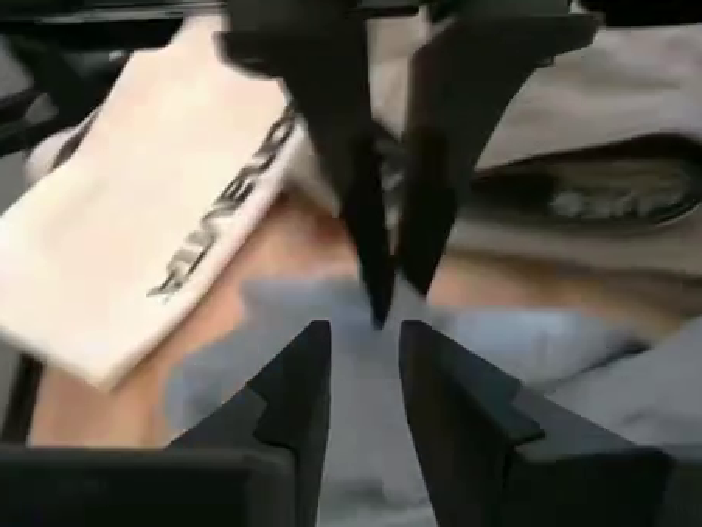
i need the depth for point (699,224)

0.240 m

how far away is point (434,106) from the camera in this shot

0.112 m

How far is point (283,274) from me, looking through this camera?

0.297 m

Camera distance of point (27,182)?

0.424 m

Point (413,364) closer than point (508,136)?

Yes

What's the depth to point (55,375)?

0.291 m

